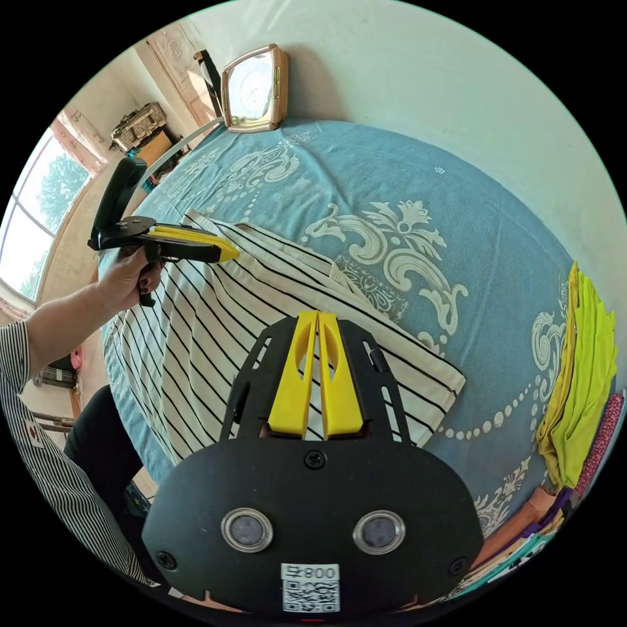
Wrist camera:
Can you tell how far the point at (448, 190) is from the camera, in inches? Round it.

12 in.

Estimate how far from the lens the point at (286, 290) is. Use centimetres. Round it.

31 cm.

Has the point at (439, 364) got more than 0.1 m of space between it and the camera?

Yes.

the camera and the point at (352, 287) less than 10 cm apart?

No.

